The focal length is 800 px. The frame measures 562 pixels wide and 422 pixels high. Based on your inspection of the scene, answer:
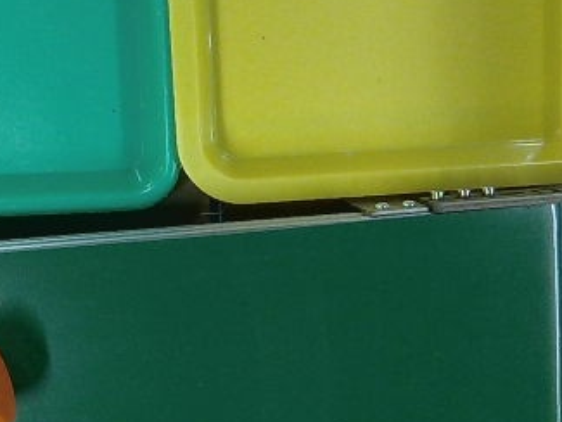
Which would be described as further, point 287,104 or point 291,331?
point 287,104

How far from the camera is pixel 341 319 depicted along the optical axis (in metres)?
0.43

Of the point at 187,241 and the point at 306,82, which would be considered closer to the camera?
the point at 187,241

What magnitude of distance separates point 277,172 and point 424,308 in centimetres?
11.1

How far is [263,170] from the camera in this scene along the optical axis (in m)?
0.46

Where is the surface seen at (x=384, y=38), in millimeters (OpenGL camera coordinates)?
(61, 102, -479)

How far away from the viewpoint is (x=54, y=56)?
45.1 cm

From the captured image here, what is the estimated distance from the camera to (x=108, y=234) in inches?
16.02

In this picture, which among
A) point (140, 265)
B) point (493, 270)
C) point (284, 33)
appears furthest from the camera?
point (284, 33)

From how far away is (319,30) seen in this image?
47.2cm

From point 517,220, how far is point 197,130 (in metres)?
0.18

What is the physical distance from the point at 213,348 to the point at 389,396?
99 mm

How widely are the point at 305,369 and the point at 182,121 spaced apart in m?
0.15

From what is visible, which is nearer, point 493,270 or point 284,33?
point 493,270

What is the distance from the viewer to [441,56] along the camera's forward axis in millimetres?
487

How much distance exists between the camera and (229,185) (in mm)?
448

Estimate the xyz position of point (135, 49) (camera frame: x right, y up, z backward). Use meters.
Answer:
(-0.083, 0.093, -0.456)

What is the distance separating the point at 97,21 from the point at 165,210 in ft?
0.38

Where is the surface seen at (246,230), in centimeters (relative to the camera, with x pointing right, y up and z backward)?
(-1.8, -1.0, -41.3)

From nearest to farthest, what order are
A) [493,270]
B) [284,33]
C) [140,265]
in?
[140,265] < [493,270] < [284,33]

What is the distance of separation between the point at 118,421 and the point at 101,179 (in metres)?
0.14

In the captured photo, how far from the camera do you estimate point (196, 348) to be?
0.42 meters

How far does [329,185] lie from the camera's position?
18.01 inches
